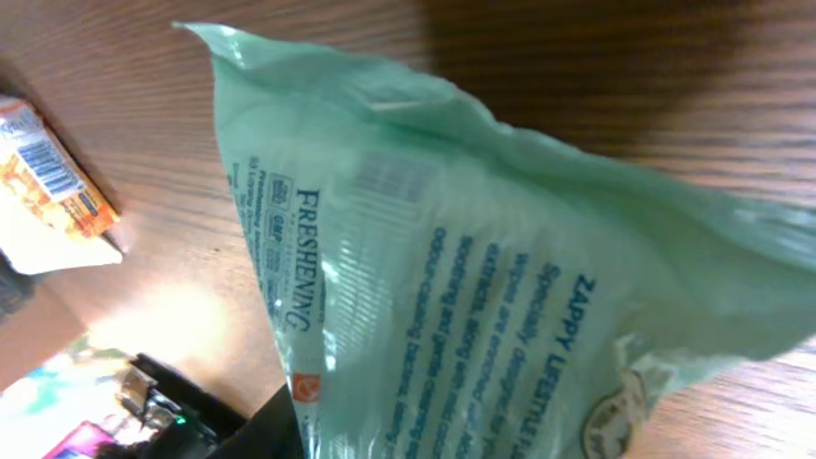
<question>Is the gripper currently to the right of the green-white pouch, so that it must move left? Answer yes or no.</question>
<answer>No</answer>
